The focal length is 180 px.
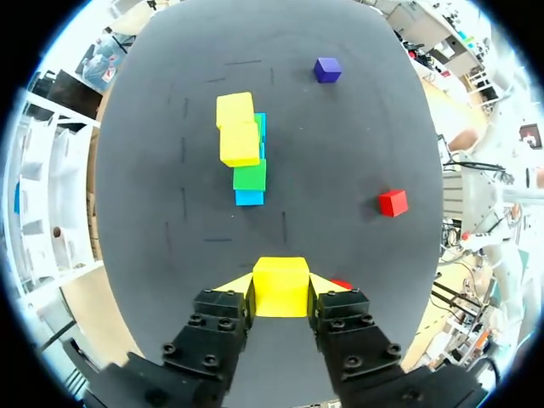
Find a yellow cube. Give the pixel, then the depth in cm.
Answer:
[280, 288], 9.7 cm

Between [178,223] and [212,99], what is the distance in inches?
7.16

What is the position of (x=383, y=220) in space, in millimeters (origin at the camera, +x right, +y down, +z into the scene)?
(156, 19, 239)

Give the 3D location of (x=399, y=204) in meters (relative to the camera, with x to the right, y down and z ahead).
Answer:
(0.166, -0.005, 0.209)

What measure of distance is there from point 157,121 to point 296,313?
0.30 metres

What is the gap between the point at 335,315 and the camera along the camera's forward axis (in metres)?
0.07

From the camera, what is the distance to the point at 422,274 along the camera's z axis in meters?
0.26

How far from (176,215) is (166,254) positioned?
6.2 cm

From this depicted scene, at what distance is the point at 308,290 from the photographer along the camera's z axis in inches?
3.85

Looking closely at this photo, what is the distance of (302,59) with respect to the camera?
0.22 metres

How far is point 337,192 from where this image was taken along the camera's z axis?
0.756 feet

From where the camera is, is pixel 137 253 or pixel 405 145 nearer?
pixel 137 253

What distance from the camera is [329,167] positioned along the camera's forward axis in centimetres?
22.8

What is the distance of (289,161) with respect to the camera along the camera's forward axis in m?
0.22

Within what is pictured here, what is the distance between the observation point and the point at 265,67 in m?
0.21

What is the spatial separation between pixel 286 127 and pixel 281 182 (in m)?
0.07

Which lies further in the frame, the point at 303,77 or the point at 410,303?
the point at 410,303
